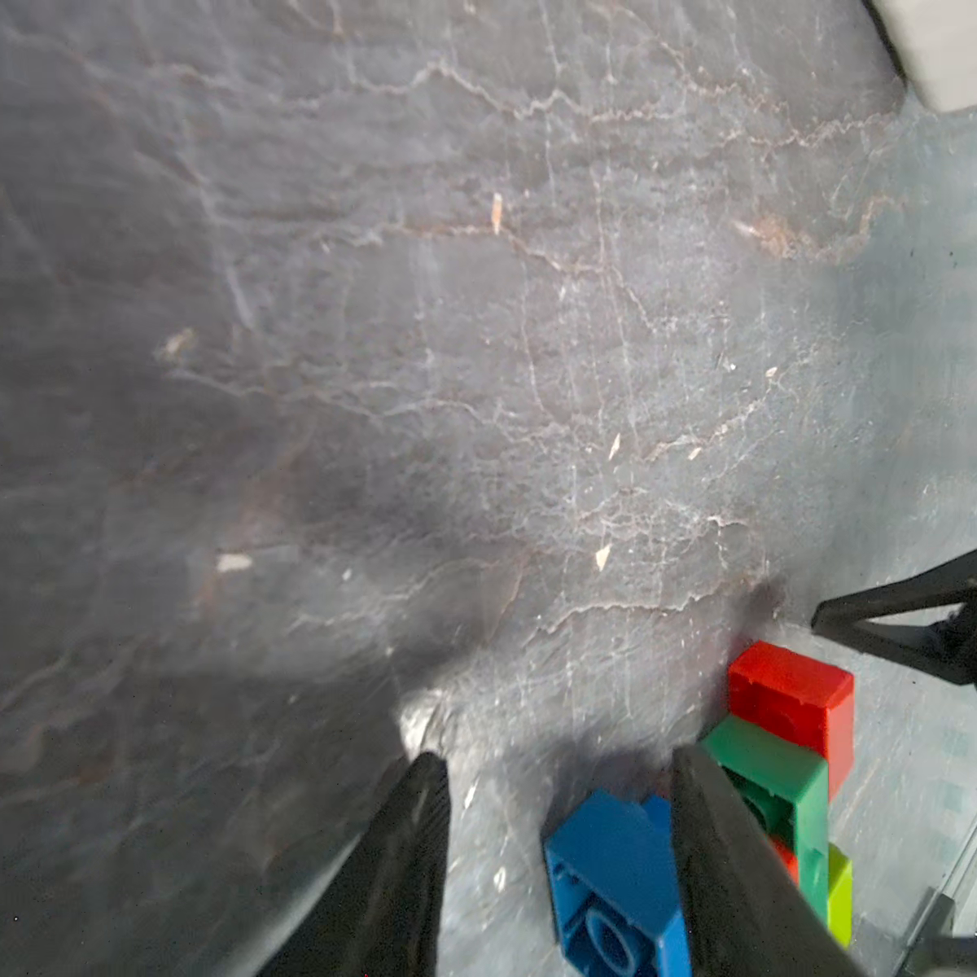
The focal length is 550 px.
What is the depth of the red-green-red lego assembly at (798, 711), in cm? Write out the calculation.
Actual span: about 2.8 cm
Edge pixels: (778, 736), (836, 667)
Span in pixels = sqrt((836 - 778)^2 + (736 - 667)^2) = 90 px
Depth = focal length * actual span / span in pixels = 550 * 2.8 / 90 = 17.1 cm
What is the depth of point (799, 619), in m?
0.21
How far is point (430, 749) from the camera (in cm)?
10.1
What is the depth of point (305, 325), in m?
0.08
